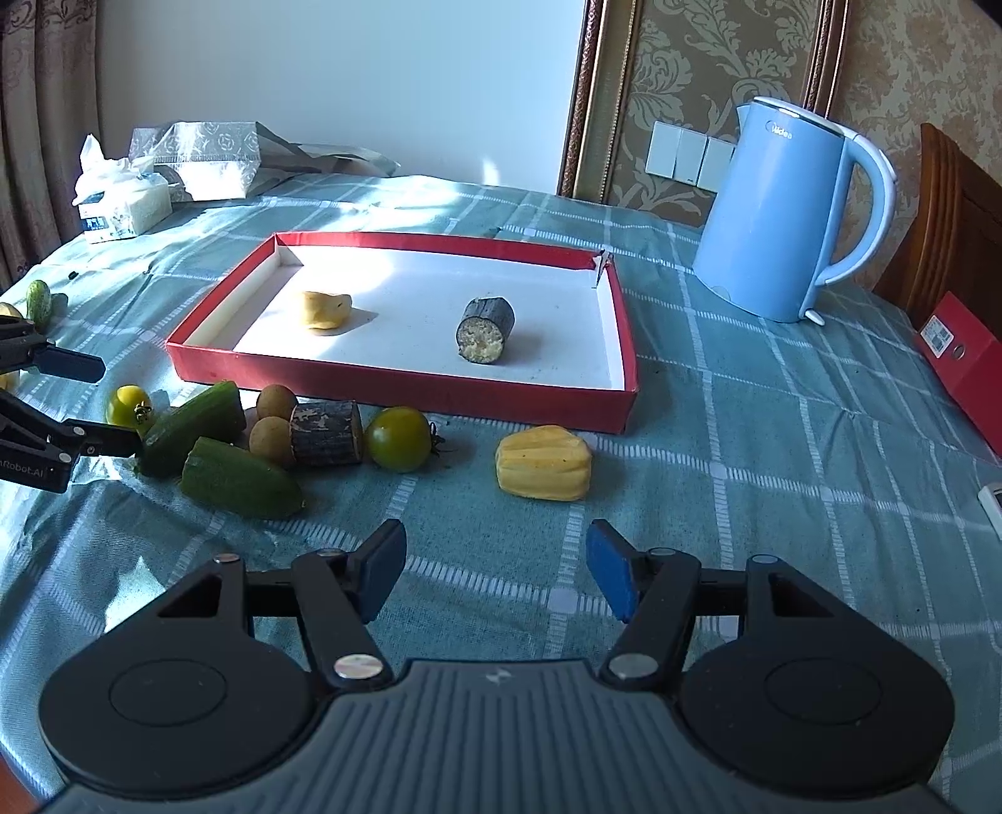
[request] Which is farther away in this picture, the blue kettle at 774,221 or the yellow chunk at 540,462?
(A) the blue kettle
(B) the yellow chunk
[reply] A
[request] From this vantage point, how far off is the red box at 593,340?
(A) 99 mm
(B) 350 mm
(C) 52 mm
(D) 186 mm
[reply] B
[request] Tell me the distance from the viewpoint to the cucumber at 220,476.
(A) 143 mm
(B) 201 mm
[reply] B
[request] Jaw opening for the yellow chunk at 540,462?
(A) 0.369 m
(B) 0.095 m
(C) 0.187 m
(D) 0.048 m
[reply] D
